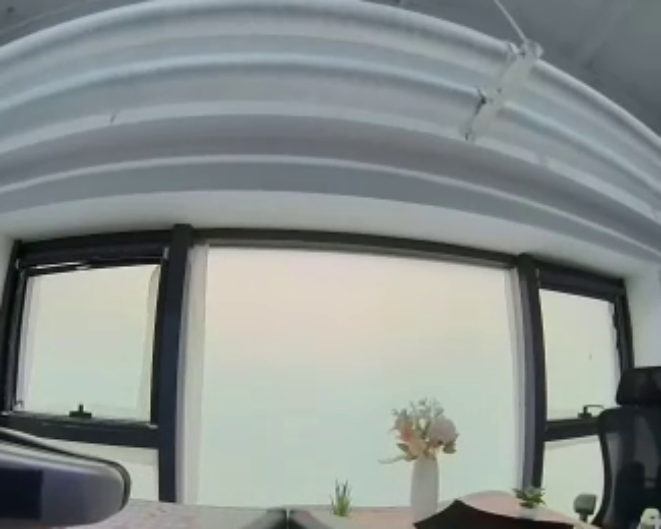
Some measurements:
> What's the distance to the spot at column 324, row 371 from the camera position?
Approx. 1243 millimeters
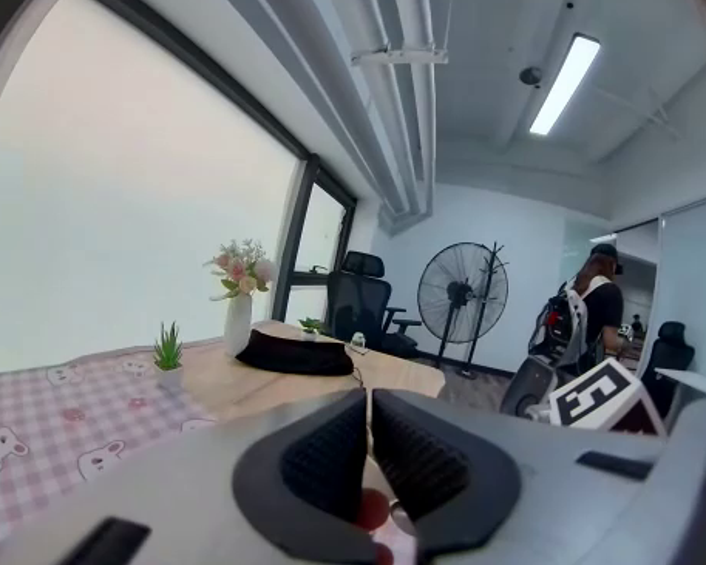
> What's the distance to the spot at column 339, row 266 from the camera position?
Approx. 2413 millimeters
